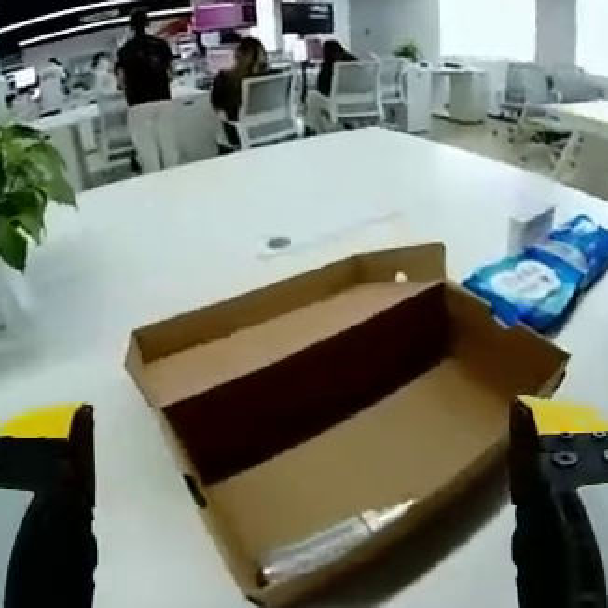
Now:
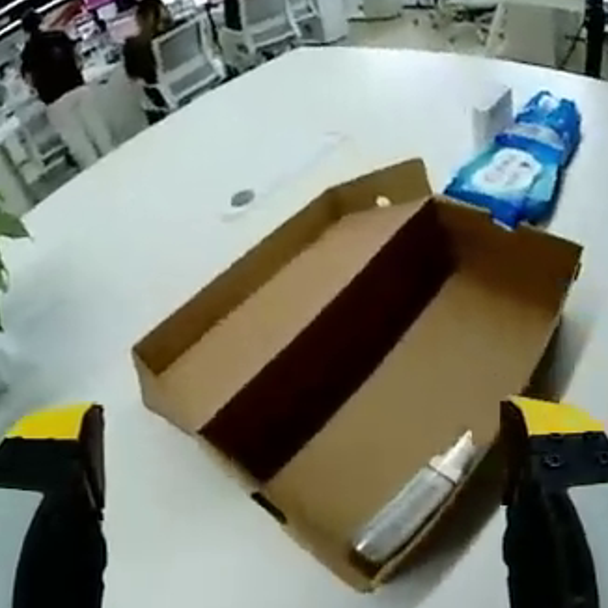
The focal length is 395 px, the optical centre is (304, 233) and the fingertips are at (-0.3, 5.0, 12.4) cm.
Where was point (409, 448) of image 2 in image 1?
[350, 496]
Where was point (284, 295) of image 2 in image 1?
[284, 330]
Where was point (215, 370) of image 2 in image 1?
[199, 369]
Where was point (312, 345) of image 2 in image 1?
[291, 374]
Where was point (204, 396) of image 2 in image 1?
[179, 383]
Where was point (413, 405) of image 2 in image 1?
[367, 461]
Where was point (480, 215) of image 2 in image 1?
[481, 307]
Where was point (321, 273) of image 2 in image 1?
[321, 320]
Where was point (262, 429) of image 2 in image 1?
[221, 433]
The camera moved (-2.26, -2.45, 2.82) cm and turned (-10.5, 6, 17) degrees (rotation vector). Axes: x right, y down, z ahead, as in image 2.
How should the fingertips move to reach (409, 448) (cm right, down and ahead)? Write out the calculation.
In image 1: (350, 496)
Lens distortion: too large to triangulate
Depth by eye ≈ 26.9 cm
Right of the camera ≈ 8.2 cm
Down from the camera ≈ 16.8 cm
Offset = (right, down, depth) - fingertips = (8.2, 16.8, 26.9) - (-0.3, 5.0, 12.4) = (8.5, 11.8, 14.5) cm
Between the fingers? no
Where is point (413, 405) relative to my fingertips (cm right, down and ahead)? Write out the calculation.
In image 1: (367, 461)
Lens distortion: too large to triangulate
Depth by eye ≈ 29.6 cm
Right of the camera ≈ 9.0 cm
Down from the camera ≈ 14.2 cm
Offset = (right, down, depth) - fingertips = (9.0, 14.2, 29.6) - (-0.3, 5.0, 12.4) = (9.3, 9.2, 17.2) cm
Between the fingers? no
